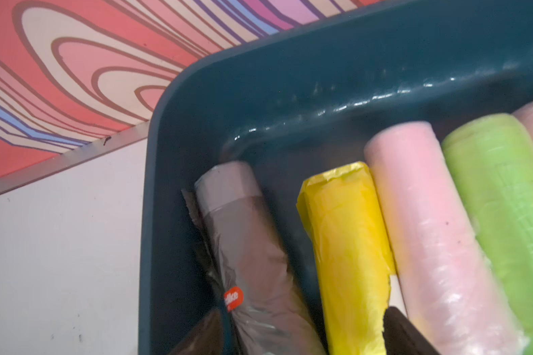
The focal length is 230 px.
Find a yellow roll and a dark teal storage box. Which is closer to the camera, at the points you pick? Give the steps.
Yellow roll: pixel (338, 207), depth: about 14.0 cm
Dark teal storage box: pixel (284, 102), depth: about 19.1 cm
Depths: 14.0 < 19.1
Closer to the camera: yellow roll
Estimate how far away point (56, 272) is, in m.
0.217
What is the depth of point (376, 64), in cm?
17.5
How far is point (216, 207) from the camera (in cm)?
15.9
